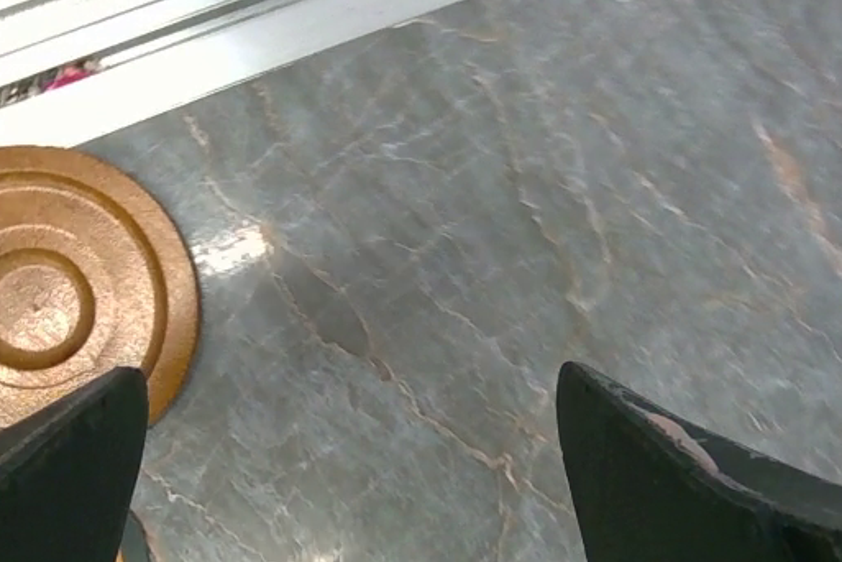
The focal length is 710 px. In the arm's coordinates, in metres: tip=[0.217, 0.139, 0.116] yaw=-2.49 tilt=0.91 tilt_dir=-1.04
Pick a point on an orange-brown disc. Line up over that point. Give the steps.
Orange-brown disc: at (25, 293)
Spot straight below the gripper: (305, 352)
Gap right in the image ≈ -0.094 m
Gap up in the image ≈ 0.022 m
Image right, in the arm's axes = (cos(yaw), sin(yaw)) = (cos(-2.49), sin(-2.49)) = (-0.795, -0.606)
Image up, in the arm's axes = (-sin(yaw), cos(yaw)) = (0.606, -0.795)
Move = gap right × image right + gap up × image up = -0.094 × (-0.795, -0.606) + 0.022 × (0.606, -0.795) = (0.088, 0.039) m
New position = tip + move = (0.217, 0.139) + (0.088, 0.039) = (0.305, 0.178) m
Distance to move = √(0.088² + 0.039²) = 0.096 m
Lined up already (within 0.02 m)? 0.096 ≥ 0.02, so no
